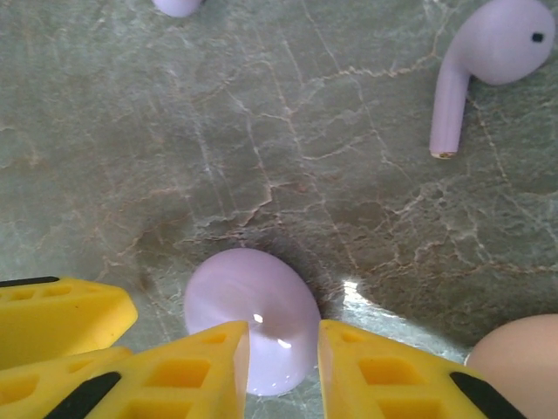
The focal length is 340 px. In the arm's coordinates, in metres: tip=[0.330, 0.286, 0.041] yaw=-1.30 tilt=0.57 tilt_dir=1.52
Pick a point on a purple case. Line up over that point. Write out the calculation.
Purple case: at (253, 309)
Where the gripper would land: (292, 326)
Gap right in the picture ≈ -0.012 m
Gap up in the picture ≈ 0.003 m
Picture right, in the arm's axes = (cos(yaw), sin(yaw)) = (cos(-1.30), sin(-1.30)) = (0.267, -0.964)
Picture up, in the arm's axes = (-sin(yaw), cos(yaw)) = (0.964, 0.267)
Move = gap right · picture right + gap up · picture up = -0.012 · (0.267, -0.964) + 0.003 · (0.964, 0.267) = (0.000, 0.012) m
Goal = tip + move = (0.330, 0.286) + (0.000, 0.012) = (0.330, 0.298) m
Distance to move = √(0.000² + 0.012²) = 0.012 m
Already lined up (within 0.02 m)? 0.012 < 0.02, so yes
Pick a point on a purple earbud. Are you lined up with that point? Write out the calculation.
Purple earbud: at (488, 52)
Where the gripper would land: (292, 326)
Gap right in the picture ≈ 0.039 m
Gap up in the picture ≈ 0.070 m
Picture right, in the arm's axes = (cos(yaw), sin(yaw)) = (cos(-1.30), sin(-1.30)) = (0.267, -0.964)
Picture up, in the arm's axes = (-sin(yaw), cos(yaw)) = (0.964, 0.267)
Move = gap right · picture right + gap up · picture up = 0.039 · (0.267, -0.964) + 0.070 · (0.964, 0.267) = (0.078, -0.019) m
Goal = tip + move = (0.330, 0.286) + (0.078, -0.019) = (0.408, 0.267) m
Distance to move = √(0.078² + (-0.019)²) = 0.080 m
Lined up (within 0.02 m)? 0.080 ≥ 0.02, so no
